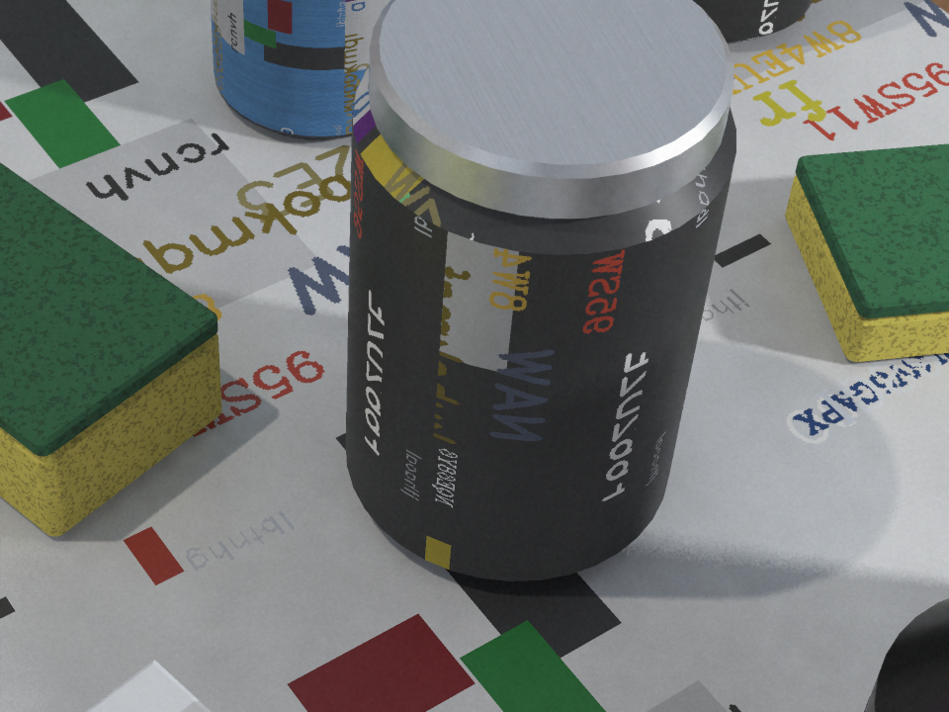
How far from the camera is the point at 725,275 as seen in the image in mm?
578

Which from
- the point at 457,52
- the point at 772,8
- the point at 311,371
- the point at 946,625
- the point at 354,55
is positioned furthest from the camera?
the point at 772,8

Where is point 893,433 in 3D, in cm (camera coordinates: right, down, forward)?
(11.5, 2.1, 54.0)

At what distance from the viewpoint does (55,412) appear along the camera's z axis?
1.561 feet

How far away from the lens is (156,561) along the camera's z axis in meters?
0.495

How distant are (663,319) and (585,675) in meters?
0.097

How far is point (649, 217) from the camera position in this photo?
412 mm

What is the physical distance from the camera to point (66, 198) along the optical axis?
0.584 m

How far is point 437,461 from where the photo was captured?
18.26 inches

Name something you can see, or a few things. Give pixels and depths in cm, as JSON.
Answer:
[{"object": "jar", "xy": [530, 271], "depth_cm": 41.1}]

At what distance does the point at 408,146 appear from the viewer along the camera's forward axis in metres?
0.409

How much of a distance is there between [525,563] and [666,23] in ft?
0.454

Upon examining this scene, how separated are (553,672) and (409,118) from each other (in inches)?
5.90

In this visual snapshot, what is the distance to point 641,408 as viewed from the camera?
0.457 meters

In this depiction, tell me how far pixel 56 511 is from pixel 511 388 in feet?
0.417

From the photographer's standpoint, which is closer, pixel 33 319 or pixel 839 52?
pixel 33 319

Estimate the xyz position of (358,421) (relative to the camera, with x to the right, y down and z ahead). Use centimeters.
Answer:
(-2.9, 1.6, 48.5)

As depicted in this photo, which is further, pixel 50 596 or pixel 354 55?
pixel 354 55
